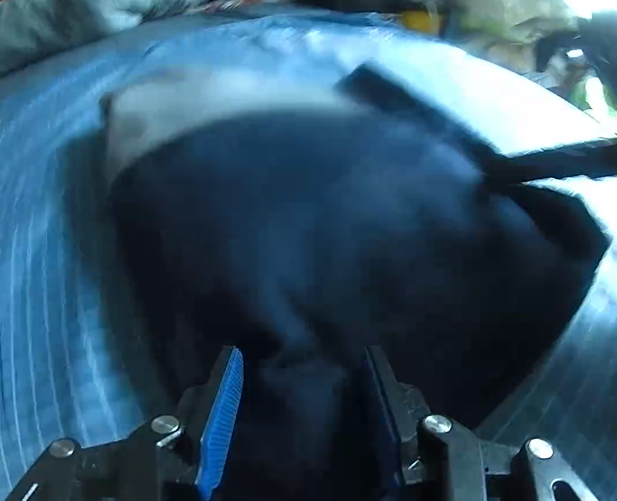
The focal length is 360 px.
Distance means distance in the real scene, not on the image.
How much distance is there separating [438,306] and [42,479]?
0.168m

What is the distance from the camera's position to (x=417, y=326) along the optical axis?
0.155 meters

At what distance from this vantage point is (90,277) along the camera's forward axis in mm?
181

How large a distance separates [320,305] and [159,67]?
1.849ft

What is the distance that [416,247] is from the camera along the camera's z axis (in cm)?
18.1

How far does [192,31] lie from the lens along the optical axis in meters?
0.738

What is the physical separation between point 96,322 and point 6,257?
112 mm

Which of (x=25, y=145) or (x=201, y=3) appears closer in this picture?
(x=25, y=145)

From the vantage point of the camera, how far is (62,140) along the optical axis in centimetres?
31.1

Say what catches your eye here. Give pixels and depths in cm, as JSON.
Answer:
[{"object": "dark navy garment", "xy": [334, 229], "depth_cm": 18.4}]

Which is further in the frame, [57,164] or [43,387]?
[57,164]

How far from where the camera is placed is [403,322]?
15.6 cm

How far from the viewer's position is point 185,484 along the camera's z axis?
2.34 inches

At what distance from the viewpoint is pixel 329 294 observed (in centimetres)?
16.1

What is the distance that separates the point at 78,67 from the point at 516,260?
32.65 inches

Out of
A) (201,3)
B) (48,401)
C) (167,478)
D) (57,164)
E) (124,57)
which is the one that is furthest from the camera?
(201,3)

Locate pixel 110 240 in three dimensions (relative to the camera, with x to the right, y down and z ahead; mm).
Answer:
(-127, -8, 203)

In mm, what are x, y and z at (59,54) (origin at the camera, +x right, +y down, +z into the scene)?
(-709, -586, 717)
